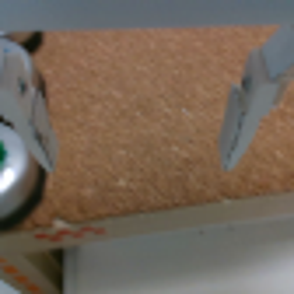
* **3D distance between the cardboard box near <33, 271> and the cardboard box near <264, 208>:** 0.195 m.
